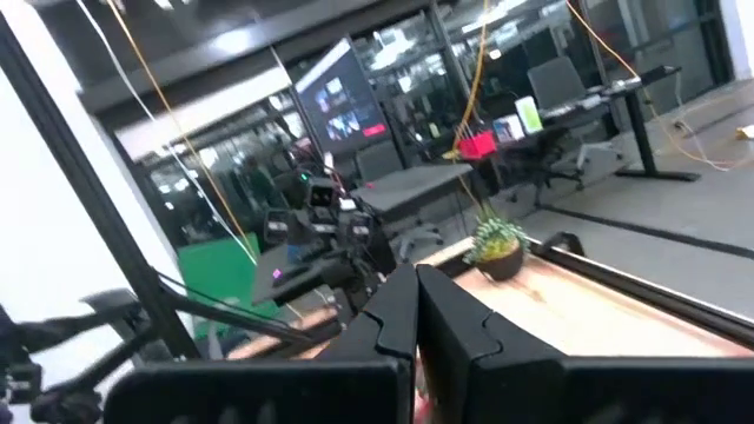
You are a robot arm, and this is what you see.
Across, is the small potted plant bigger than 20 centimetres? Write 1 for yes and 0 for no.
0
